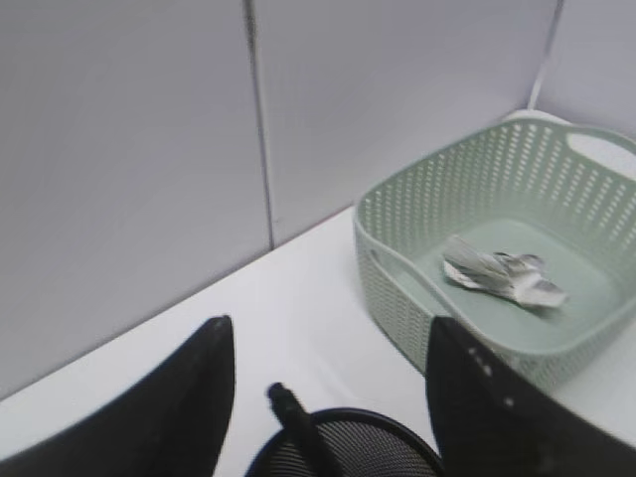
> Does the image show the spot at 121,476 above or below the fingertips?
below
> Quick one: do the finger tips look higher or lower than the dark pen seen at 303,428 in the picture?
higher
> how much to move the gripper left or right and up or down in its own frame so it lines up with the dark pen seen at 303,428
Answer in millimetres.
left by 8 millimetres, down by 77 millimetres
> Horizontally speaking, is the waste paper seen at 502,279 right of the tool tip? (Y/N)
Y
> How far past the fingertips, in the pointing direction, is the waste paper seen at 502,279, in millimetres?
~224 millimetres
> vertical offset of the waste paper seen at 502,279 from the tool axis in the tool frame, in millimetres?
down by 99 millimetres
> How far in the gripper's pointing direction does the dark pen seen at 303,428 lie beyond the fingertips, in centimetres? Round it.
~5 centimetres
